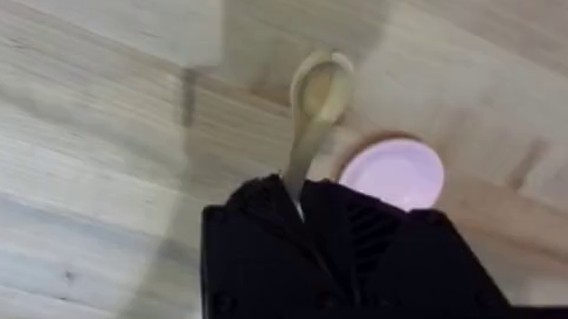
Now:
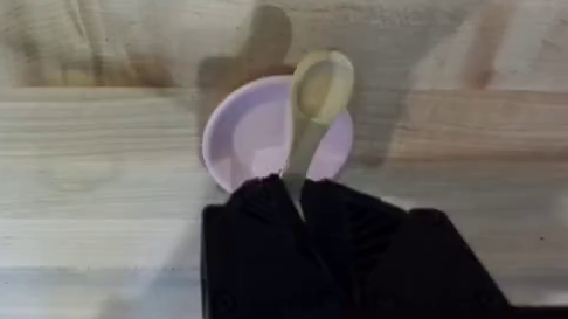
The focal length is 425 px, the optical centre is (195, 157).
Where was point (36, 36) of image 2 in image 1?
[276, 61]
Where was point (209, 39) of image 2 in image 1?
[379, 103]
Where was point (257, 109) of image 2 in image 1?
[388, 159]
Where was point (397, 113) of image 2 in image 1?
[462, 192]
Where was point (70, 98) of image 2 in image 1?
[270, 110]
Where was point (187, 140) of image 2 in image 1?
[327, 167]
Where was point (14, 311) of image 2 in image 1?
[104, 272]
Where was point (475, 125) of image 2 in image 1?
[501, 215]
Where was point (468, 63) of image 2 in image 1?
[513, 172]
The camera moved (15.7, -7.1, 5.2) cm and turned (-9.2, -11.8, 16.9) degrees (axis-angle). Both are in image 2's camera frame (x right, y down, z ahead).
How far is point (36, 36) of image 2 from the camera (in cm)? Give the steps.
Match in image 1: (276, 61)
Lens distortion: small
With the camera's turn undone = (276, 61) rotated by (9.2, 11.8, -16.9) degrees = (331, -57)
Shift in x = 331 - 36 = 295 px
Pixels from centre = 331 - 195 = 136 px
Depth = (focal length · move right - pixels from centre · move ahead) / shift = (425 · 15.7 - 136 · 5.2) / 295 = (6672.5 - 707.2) / 295 = 5965.3 / 295 = 20.2 cm
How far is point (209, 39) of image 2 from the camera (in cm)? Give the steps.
Match in image 1: (379, 103)
Lens distortion: small
With the camera's turn undone = (379, 103) rotated by (9.2, 11.8, -16.9) degrees = (466, -54)
Shift in x = 466 - 209 = 257 px
Pixels from centre = 466 - 195 = 271 px
Depth = (focal length · move right - pixels from centre · move ahead) / shift = (425 · 15.7 - 271 · 5.2) / 257 = (6672.5 - 1409.2) / 257 = 5263.3 / 257 = 20.5 cm
